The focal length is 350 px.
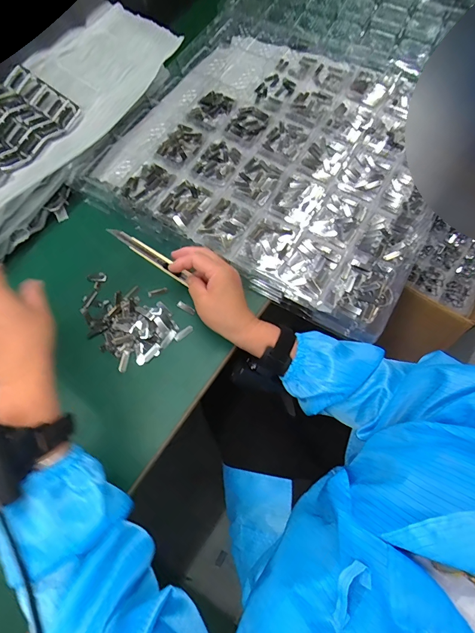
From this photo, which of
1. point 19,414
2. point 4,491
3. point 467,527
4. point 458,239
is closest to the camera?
point 467,527

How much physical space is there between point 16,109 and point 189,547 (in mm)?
1137

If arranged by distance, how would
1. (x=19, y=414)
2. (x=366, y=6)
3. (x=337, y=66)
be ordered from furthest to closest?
(x=366, y=6) > (x=337, y=66) > (x=19, y=414)

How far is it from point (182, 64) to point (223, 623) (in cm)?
134.0

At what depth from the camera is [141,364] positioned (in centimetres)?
46.4

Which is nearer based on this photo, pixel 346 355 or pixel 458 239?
pixel 346 355

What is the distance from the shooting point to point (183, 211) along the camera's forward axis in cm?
53.0

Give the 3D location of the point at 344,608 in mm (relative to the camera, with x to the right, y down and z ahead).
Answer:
(69, 187, 225)

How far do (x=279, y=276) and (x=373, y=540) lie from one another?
0.324 m

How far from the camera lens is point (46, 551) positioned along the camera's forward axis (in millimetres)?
270

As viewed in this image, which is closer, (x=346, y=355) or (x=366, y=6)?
(x=346, y=355)

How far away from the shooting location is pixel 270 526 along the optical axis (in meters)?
0.522

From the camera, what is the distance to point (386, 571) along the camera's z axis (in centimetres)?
21.3

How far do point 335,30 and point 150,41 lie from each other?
39.0 cm

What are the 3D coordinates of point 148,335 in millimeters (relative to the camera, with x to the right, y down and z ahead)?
(-120, 26, 473)

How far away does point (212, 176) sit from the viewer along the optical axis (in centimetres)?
55.6

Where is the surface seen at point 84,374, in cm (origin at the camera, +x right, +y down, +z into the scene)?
(-20.2, 7.7, 46.5)

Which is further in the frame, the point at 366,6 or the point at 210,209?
the point at 366,6

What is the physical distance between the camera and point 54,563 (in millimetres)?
272

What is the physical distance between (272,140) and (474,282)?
76.5 cm

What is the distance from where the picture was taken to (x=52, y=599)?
0.872 feet

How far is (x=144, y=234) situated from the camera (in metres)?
0.539

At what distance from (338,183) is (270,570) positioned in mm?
507
